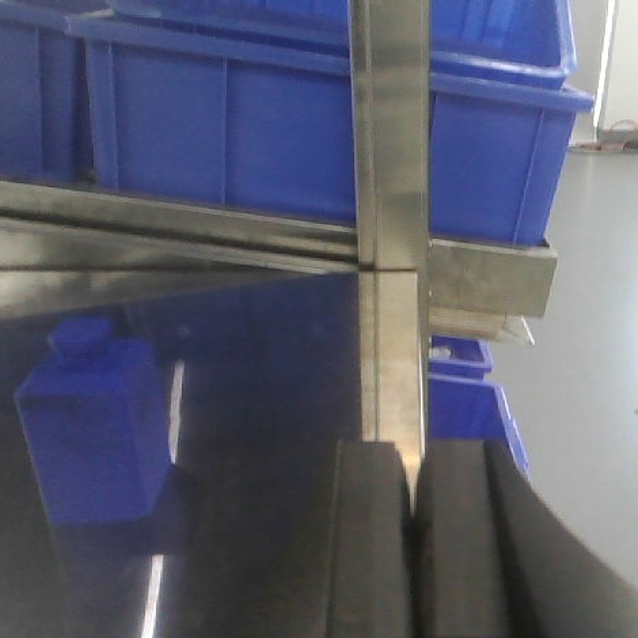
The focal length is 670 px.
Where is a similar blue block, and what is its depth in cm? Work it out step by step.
Position in the image: (92, 403)
Edges: (70, 321), (122, 520)
Apparent span = √((122 − 70)² + (520 − 321)²) = 206 px
Real span ≈ 9.4 cm
Depth = focal length × real span / apparent span = 670 × 9.4 / 206 = 30.6 cm
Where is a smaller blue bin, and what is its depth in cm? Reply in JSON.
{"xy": [466, 407], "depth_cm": 113.5}
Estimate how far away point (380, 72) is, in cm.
52.3
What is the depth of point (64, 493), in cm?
29.9
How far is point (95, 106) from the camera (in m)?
0.608
